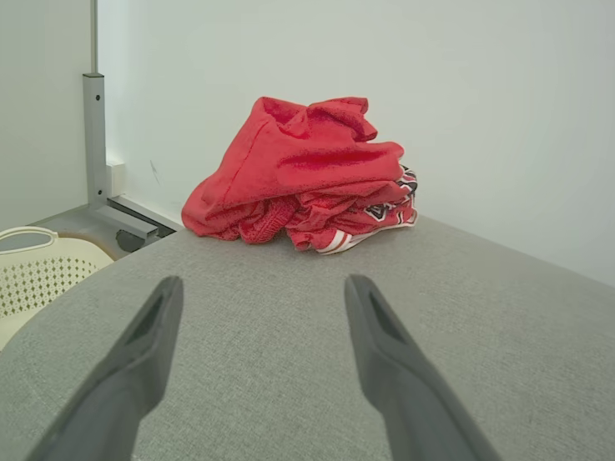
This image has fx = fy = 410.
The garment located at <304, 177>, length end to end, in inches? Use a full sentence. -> The longest side of the garment located at <304, 177> is approximately 8.2 inches.
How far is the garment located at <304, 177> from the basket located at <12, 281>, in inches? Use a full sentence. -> The distance from the garment located at <304, 177> to the basket located at <12, 281> is 26.5 inches.
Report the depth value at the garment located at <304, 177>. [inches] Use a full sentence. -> The garment located at <304, 177> has a depth from the camera of 14.0 inches.
